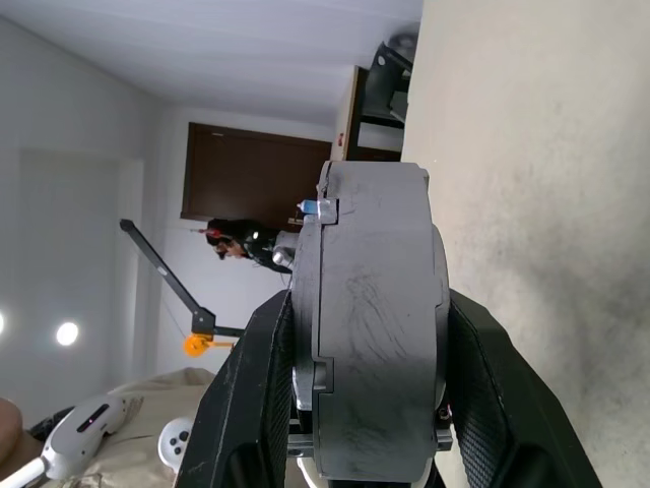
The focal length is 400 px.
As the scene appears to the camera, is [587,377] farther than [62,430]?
No

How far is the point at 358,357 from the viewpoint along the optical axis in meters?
0.08

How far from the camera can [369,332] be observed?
0.259 ft

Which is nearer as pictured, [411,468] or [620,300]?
[411,468]

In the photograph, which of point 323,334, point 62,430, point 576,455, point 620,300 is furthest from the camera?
point 62,430

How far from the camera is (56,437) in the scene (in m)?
0.48

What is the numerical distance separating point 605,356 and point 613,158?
0.09 meters

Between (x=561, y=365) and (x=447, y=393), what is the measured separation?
0.14 m

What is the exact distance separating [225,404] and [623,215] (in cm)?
18.5

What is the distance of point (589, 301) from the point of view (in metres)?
0.18

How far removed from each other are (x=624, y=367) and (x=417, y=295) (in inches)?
5.35

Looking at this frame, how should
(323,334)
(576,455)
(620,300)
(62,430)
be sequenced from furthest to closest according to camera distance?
(62,430) → (620,300) → (323,334) → (576,455)

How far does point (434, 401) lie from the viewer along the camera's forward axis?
7.9 centimetres

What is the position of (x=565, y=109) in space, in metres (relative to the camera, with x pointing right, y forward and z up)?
(0.138, 0.223, 0.076)

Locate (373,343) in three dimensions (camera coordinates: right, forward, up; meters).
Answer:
(0.011, 0.079, -0.020)

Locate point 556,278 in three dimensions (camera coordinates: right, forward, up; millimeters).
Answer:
(125, 210, -18)

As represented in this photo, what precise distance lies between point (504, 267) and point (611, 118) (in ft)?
0.36

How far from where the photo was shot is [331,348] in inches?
3.09

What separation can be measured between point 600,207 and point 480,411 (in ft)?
0.53

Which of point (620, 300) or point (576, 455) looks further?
point (620, 300)

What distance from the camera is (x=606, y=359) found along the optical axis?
168 mm

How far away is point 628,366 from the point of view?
0.518ft

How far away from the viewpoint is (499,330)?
74 millimetres
